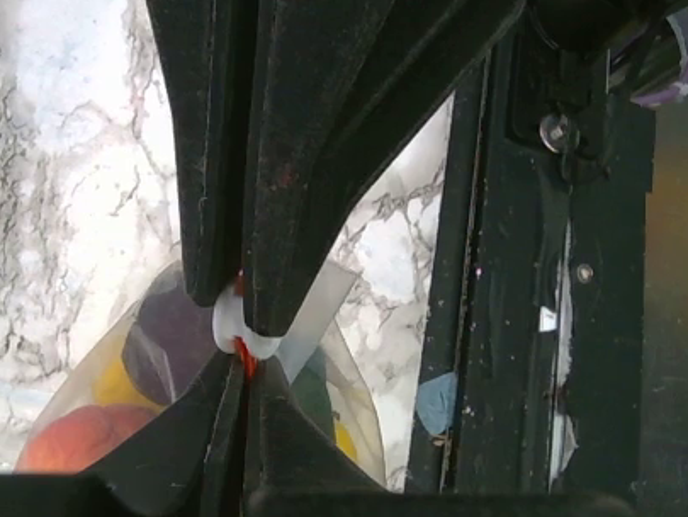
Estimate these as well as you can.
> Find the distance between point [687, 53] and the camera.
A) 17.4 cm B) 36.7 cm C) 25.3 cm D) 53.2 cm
D) 53.2 cm
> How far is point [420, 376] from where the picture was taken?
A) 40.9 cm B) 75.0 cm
A) 40.9 cm
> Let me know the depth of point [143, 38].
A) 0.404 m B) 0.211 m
A) 0.404 m
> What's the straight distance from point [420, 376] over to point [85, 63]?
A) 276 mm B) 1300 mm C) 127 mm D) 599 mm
A) 276 mm
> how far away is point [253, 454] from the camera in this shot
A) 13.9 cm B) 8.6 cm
B) 8.6 cm
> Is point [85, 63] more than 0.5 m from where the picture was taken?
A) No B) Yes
A) No
